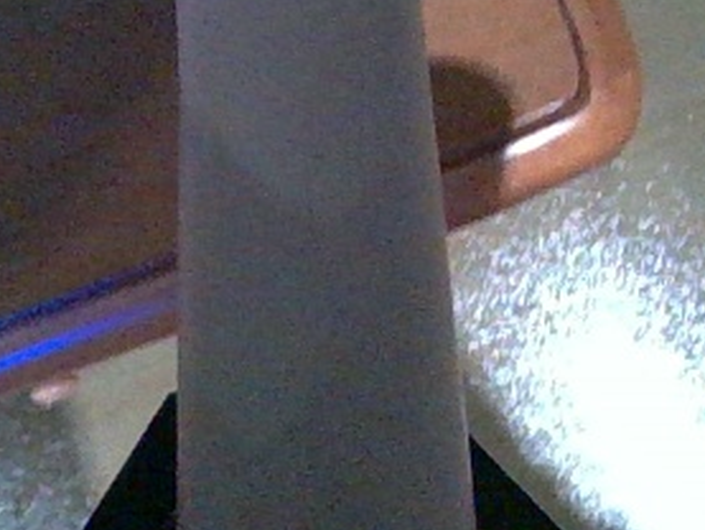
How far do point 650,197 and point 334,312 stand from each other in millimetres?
572

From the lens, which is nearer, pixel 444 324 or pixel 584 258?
pixel 444 324

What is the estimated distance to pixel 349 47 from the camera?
3.40 inches

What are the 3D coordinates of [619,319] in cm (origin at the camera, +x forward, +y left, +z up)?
(62.8, -15.6, -3.1)

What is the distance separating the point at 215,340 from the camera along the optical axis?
80 millimetres

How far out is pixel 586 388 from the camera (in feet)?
2.072

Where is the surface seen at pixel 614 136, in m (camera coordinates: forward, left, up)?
(0.159, -0.039, 0.020)

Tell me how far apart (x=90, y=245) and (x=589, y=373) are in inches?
19.77

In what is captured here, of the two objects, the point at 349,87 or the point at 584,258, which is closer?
the point at 349,87

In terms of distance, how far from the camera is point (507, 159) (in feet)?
0.516

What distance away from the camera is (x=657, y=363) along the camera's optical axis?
0.626 m

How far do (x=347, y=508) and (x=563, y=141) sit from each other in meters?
0.096

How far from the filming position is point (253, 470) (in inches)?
2.97

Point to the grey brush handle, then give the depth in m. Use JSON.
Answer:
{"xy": [291, 95], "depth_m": 0.084}

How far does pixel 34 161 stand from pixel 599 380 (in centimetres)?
50.9

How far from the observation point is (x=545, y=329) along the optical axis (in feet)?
2.075

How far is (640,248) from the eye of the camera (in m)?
0.626
